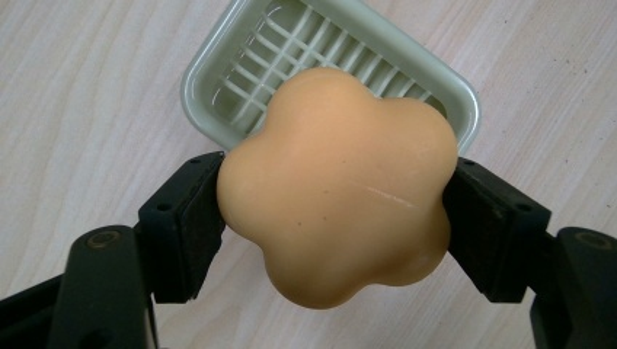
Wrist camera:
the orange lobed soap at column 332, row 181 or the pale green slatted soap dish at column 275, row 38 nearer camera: The orange lobed soap
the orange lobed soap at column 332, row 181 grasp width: 6.5 centimeters
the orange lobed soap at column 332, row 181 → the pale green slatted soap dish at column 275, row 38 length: 10.5 centimeters
